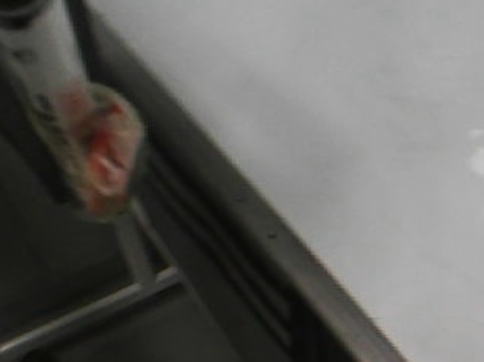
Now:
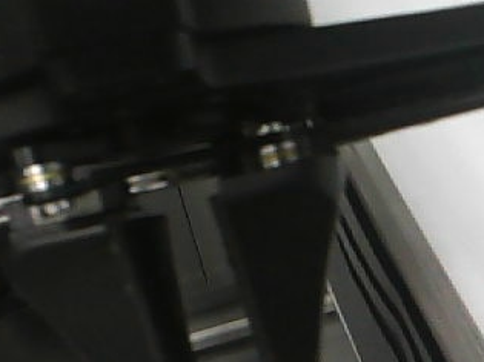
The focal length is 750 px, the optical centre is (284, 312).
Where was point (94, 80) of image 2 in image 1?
moved
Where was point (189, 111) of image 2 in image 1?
moved
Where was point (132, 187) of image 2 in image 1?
moved
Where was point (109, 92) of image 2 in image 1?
moved
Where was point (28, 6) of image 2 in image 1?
moved
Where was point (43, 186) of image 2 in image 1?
out of view
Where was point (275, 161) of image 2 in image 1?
out of view
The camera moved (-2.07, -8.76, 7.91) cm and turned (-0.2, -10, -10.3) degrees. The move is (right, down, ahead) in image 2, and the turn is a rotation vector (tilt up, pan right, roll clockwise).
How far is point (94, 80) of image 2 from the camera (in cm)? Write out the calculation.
In image 1: it moved, so can't triangulate
Estimated depth: about 10.6 cm
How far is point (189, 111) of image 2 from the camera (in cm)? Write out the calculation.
In image 1: it moved, so can't triangulate
Estimated depth: about 11.6 cm
